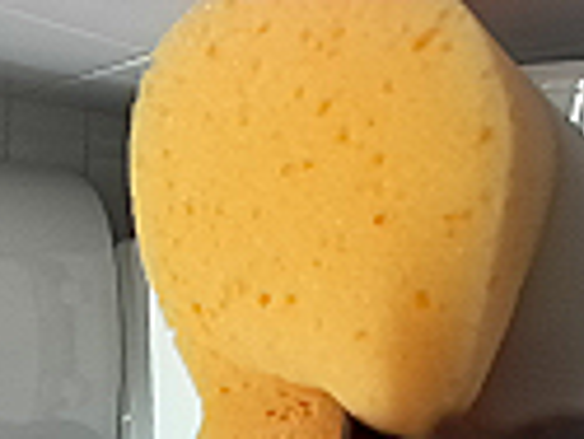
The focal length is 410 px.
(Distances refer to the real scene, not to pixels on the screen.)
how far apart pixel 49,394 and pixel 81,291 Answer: Looks like 8.6 centimetres.
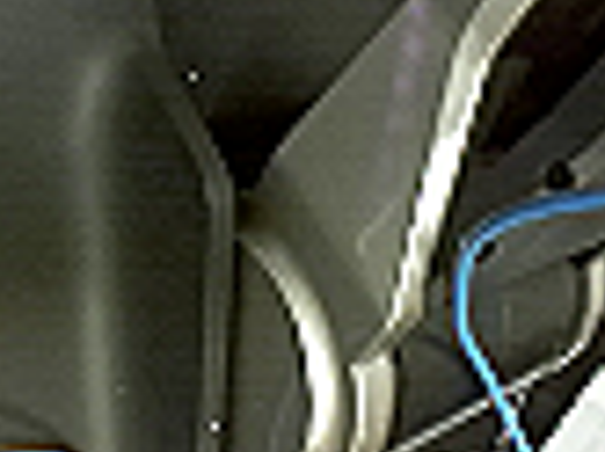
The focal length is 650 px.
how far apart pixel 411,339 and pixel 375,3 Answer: Looks like 19.6 centimetres.
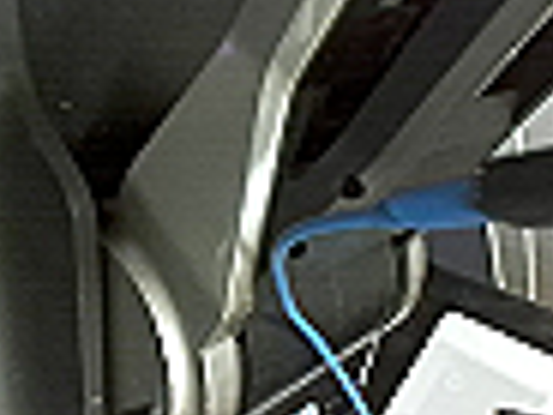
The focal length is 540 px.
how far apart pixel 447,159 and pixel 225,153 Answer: Looks like 8.6 centimetres.
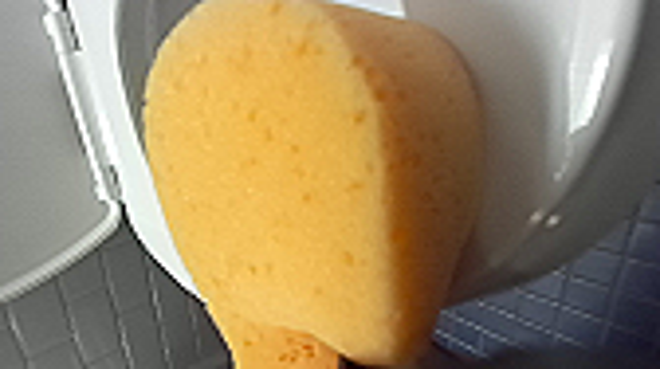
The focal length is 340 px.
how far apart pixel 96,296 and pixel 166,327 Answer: Looks like 19.7 centimetres.
